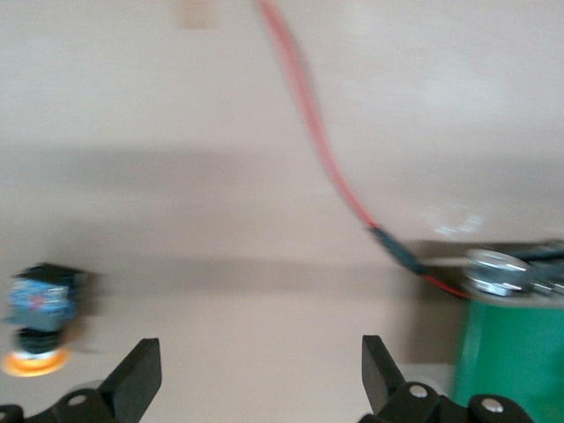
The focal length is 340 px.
From the camera, how far is the spot at [119, 132]? Tell me briefly.
Roughly 0.244 meters.
Find the distance between the spot at [529, 114] and the camera. Tell me briefly.
0.250 meters.
Please report the distance between the lens and the spot at [493, 255]. Tell me briefly.
The spot at [493, 255] sits about 0.224 meters away.
closer to camera: the spot at [237, 403] or the spot at [169, 71]? Tell me briefly.
The spot at [169, 71] is nearer.
how far the spot at [529, 114] from the spot at [237, 403]
Tell me briefly.
Estimated: 0.338 meters.
Find the depth of the spot at [253, 174]. Tell me briefly.
About 0.255 meters from the camera.
Depth estimate for the spot at [471, 216], please. Tell me briefly.
Close to 0.270 meters.
